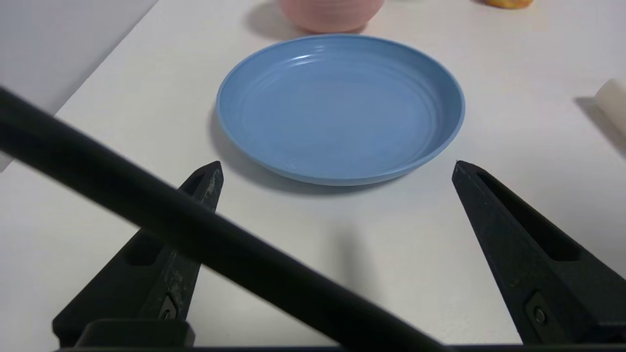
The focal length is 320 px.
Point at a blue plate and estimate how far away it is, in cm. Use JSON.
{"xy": [340, 107], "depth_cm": 28.5}
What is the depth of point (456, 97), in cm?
25.9
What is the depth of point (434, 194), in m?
0.22
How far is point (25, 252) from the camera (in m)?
0.20
